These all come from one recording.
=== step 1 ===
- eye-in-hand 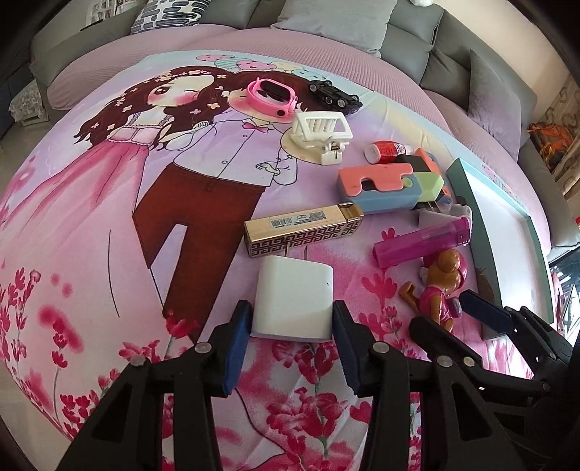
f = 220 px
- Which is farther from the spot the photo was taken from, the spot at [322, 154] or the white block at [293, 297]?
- Looks like the spot at [322, 154].
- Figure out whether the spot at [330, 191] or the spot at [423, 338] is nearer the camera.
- The spot at [423, 338] is closest.
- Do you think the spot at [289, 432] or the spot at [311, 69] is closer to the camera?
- I'd say the spot at [289, 432].
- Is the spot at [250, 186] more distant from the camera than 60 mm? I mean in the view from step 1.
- Yep.
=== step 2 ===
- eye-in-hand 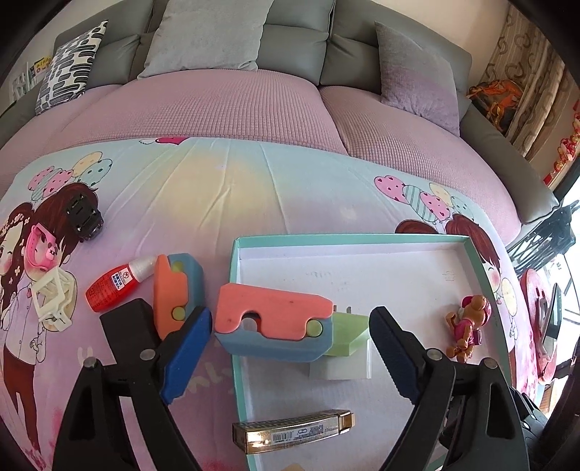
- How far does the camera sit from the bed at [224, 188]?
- 224 mm, roughly.
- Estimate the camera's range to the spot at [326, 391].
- About 139 mm.
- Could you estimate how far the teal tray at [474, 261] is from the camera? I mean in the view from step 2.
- 214 mm.
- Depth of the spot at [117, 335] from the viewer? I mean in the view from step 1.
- Estimated at 92 mm.
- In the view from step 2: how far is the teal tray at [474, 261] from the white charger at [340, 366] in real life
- ~232 mm
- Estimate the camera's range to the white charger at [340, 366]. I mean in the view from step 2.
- The depth is 127 mm.
